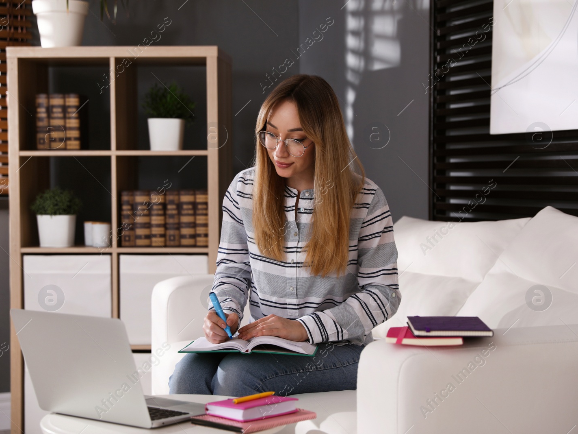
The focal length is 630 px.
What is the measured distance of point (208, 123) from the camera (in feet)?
8.89

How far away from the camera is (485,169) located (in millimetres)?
2358

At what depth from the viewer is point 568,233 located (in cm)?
157

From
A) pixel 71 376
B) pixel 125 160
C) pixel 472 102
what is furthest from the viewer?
pixel 125 160

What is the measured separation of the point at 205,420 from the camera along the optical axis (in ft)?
3.49

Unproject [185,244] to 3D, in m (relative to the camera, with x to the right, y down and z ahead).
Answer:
(-0.46, 0.12, 2.80)

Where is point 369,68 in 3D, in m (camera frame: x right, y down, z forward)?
(0.39, -0.71, 3.00)

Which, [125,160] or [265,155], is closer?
[265,155]

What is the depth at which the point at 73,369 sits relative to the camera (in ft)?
3.51

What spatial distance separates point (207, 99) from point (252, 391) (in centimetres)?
162

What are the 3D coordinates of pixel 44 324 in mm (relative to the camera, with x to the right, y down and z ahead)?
(-410, 180, 1052)

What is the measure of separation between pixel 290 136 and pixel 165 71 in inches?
71.9

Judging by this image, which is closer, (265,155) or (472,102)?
(265,155)

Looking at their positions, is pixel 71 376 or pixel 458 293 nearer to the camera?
pixel 71 376

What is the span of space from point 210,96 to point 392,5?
924 mm

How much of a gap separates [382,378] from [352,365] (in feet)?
1.46

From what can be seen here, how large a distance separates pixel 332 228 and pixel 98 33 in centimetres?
213

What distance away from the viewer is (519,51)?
2119mm

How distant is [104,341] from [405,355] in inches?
20.2

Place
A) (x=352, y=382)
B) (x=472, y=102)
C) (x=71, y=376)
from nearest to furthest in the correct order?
(x=71, y=376)
(x=352, y=382)
(x=472, y=102)

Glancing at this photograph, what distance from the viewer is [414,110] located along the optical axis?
2.70 metres

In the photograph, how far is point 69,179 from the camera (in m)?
3.15

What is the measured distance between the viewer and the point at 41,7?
108 inches
